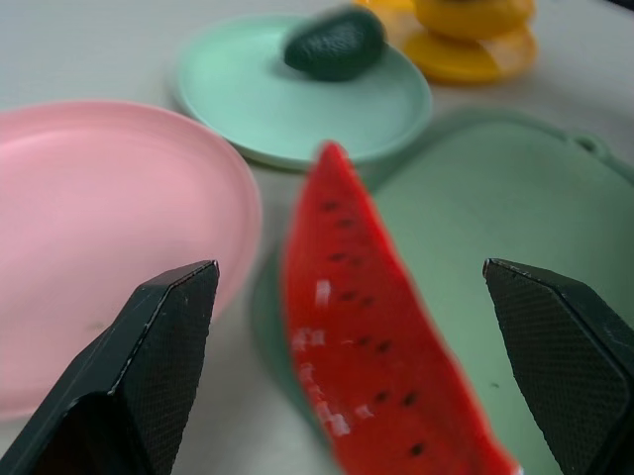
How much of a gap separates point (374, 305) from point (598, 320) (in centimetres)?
7.9

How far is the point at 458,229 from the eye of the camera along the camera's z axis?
241mm

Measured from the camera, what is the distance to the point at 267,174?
253 mm

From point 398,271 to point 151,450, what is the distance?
3.54 inches

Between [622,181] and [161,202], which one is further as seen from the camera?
[622,181]

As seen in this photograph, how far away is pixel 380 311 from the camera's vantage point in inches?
5.35

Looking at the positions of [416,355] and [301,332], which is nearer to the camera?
[416,355]

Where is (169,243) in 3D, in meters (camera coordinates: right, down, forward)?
(-0.080, 0.003, 0.212)

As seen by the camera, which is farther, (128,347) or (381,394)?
(381,394)

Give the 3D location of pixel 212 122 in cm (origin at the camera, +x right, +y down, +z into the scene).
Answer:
(-7.1, -7.9, 26.4)

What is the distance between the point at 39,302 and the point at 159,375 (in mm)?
159

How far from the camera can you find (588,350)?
0.205 feet

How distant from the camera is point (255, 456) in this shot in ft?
0.524

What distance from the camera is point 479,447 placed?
0.333 feet

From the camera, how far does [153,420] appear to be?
6.4 cm

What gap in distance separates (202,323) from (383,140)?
227 millimetres

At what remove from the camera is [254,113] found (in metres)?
0.285

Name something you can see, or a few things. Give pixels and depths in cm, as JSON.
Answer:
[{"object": "yellow fruit", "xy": [474, 15], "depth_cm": 36.1}]
